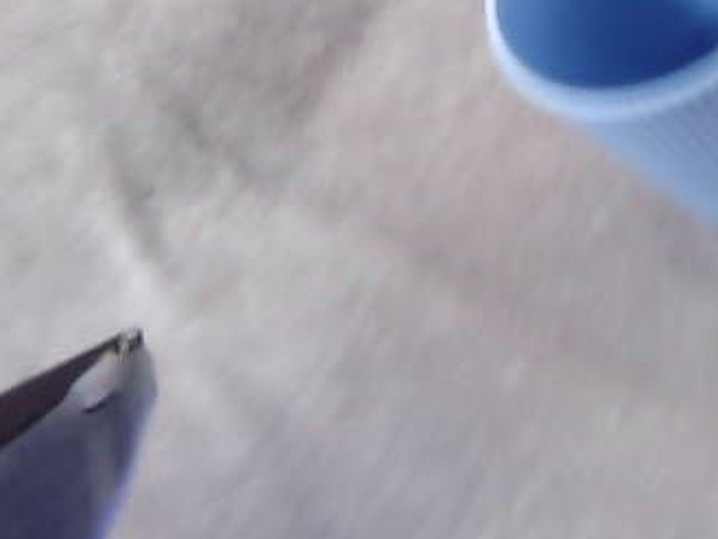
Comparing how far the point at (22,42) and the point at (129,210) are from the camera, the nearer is the point at (129,210).
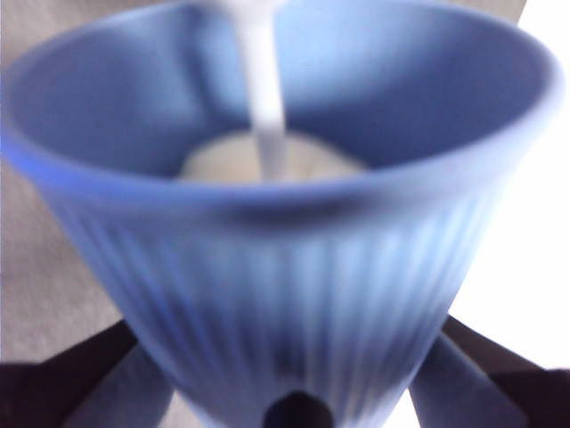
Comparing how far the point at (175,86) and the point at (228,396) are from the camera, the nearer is the point at (228,396).
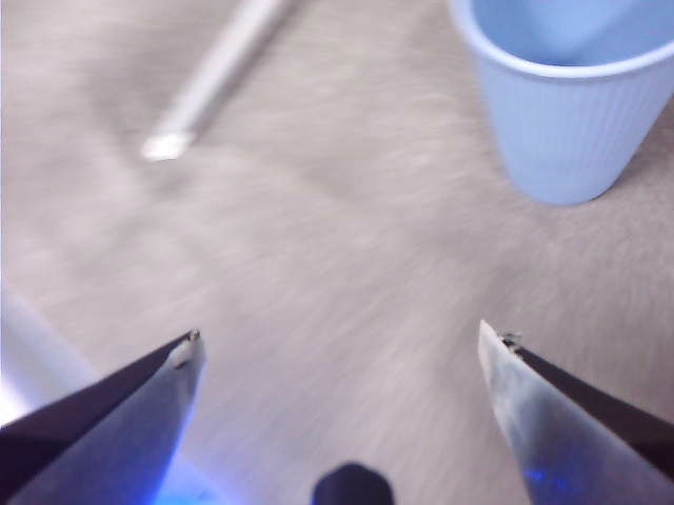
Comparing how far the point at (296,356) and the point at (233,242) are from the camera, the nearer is the point at (296,356).
